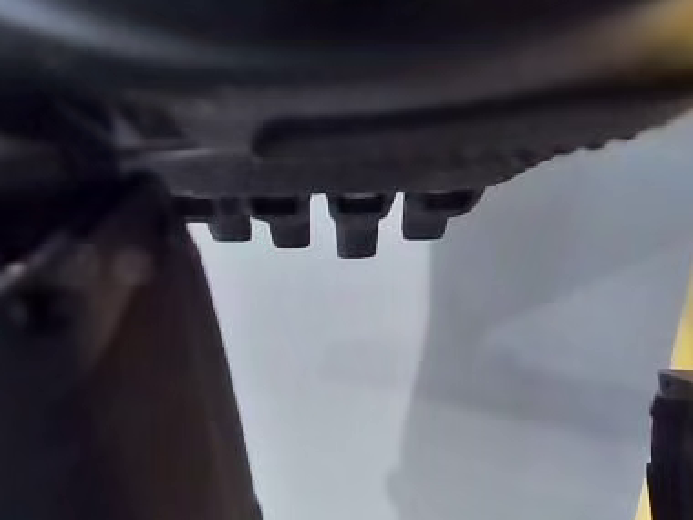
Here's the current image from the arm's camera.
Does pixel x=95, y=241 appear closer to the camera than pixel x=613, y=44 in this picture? yep
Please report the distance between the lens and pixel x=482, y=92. 7.0 cm
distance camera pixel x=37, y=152 6.2 cm
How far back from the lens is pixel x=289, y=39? 6.8 cm
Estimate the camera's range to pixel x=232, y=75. 6.8 cm
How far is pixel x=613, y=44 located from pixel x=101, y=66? 6.1 cm
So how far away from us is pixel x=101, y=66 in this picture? 6.4 cm
